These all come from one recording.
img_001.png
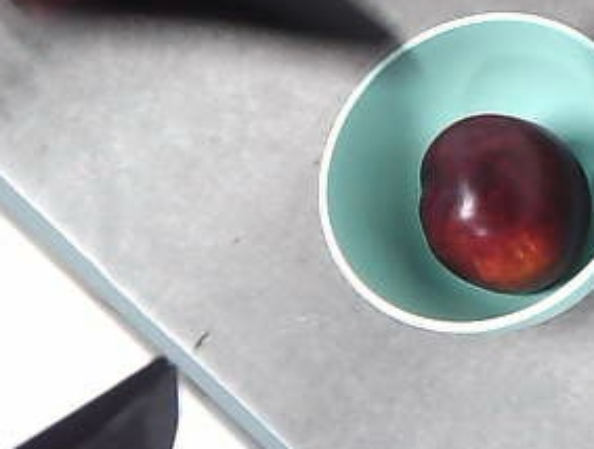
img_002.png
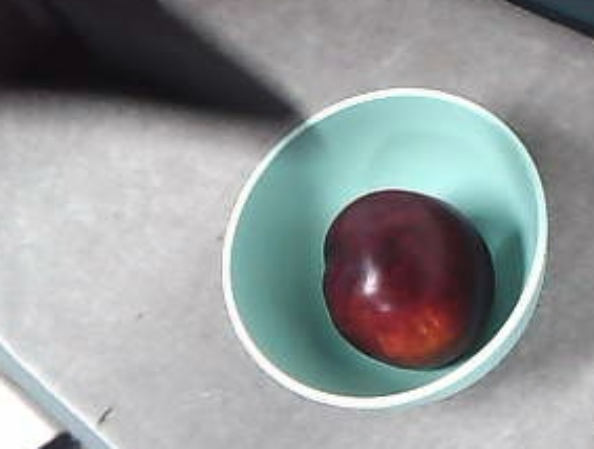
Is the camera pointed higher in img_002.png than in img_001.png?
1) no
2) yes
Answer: 2
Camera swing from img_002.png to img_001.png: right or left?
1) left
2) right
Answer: 1
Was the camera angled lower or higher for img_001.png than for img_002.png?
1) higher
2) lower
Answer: 2
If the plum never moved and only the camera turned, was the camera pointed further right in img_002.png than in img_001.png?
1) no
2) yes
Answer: 2
